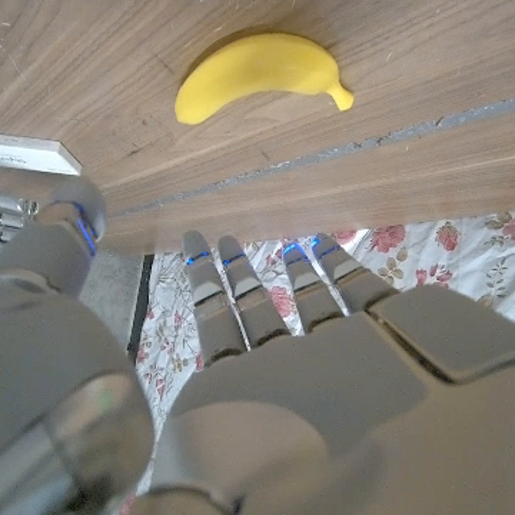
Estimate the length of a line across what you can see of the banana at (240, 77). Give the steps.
Actual span ≈ 12.9 cm
Opposite edges: (182, 83), (337, 68)
Span in pixels = √((337 - 182)² + (83 - 68)²) = 156 px
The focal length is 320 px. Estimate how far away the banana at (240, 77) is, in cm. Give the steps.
Distance = focal length · actual span / span in pixels = 320 · 12.9 / 156 = 26.5 cm
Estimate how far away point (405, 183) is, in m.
0.440
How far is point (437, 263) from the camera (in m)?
0.522
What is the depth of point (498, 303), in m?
0.453
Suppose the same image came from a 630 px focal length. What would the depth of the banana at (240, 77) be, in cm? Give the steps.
Distance = focal length · actual span / span in pixels = 630 · 12.9 / 156 = 52.1 cm
